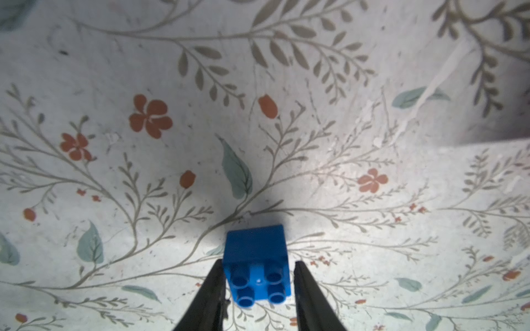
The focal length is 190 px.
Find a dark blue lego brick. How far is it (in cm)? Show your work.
Position in the image: (254, 259)
Edge pixels: (224, 271), (288, 263)
Apparent size = √((288 - 224)² + (271 - 263)²) = 64 px
Real size ≈ 3.0 cm
Distance from the camera = focal length · real size / apparent size = 190 · 3.0 / 64 = 8.9 cm
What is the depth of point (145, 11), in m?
0.060
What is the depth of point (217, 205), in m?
0.095
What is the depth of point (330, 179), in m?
0.091
